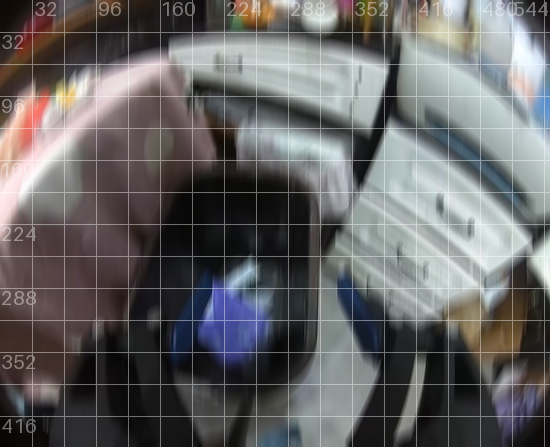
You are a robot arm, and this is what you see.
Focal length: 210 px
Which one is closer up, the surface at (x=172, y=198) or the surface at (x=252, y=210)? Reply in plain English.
In the comparison between the surface at (x=172, y=198) and the surface at (x=252, y=210), the closer to the camera is the surface at (x=172, y=198).
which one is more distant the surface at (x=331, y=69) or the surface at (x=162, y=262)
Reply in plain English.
Of the surface at (x=331, y=69) and the surface at (x=162, y=262), the more remote from the camera is the surface at (x=331, y=69).
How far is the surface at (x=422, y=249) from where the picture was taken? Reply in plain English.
The surface at (x=422, y=249) appears at a camera distance of 41.2 centimeters.
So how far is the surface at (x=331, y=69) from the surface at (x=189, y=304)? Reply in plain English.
The actual distance between the surface at (x=331, y=69) and the surface at (x=189, y=304) is close to 42.1 centimeters.
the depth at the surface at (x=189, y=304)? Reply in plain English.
The z-distance from the camera to the surface at (x=189, y=304) is 8.6 centimeters.
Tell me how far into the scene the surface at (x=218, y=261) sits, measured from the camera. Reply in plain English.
The camera is separated from the surface at (x=218, y=261) by 50.0 centimeters.
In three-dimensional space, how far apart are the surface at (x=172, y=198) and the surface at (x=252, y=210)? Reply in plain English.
distance from the surface at (x=172, y=198) to the surface at (x=252, y=210) is roughly 14.7 centimeters
